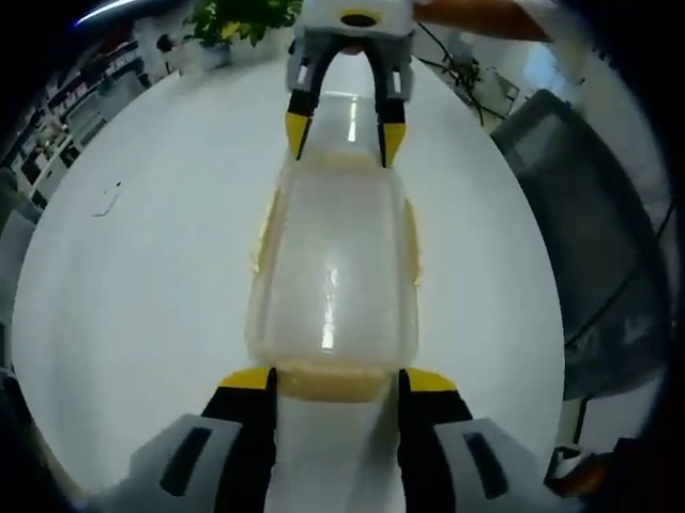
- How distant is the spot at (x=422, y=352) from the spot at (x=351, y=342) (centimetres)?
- About 4.9 centimetres.
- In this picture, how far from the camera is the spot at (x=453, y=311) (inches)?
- About 5.9 inches.
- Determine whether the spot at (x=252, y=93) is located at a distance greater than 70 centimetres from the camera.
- No.
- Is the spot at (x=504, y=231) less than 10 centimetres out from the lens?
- No.
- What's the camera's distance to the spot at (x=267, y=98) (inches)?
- About 11.1 inches.
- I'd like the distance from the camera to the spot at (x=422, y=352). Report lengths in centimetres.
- About 13.7 centimetres.
